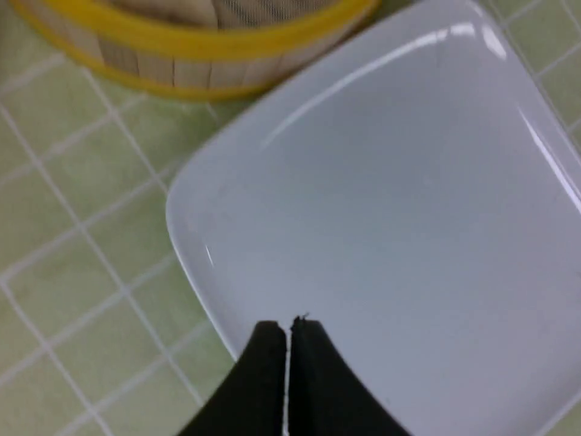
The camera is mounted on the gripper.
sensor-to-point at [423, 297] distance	32.4 centimetres.
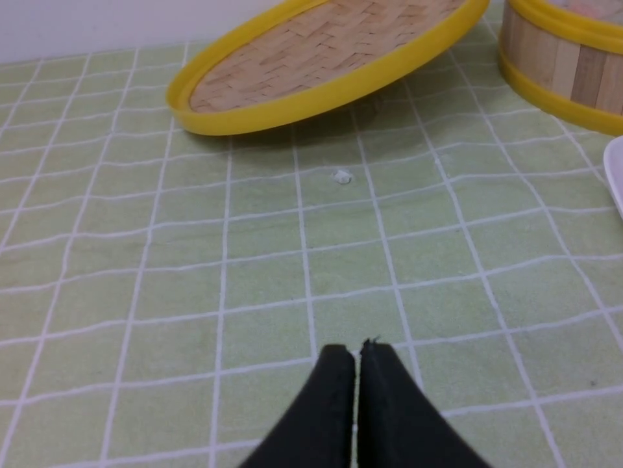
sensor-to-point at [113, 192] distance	41.3 centimetres.
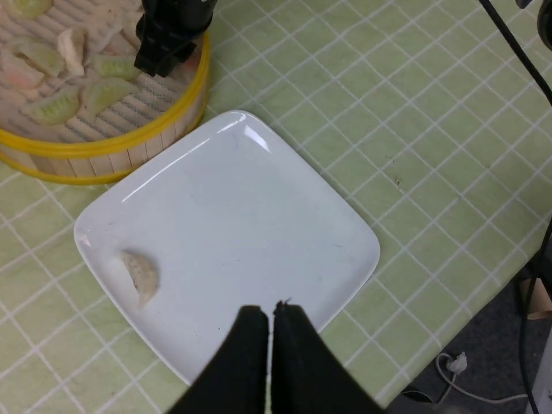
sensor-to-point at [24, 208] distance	50.5 centimetres.
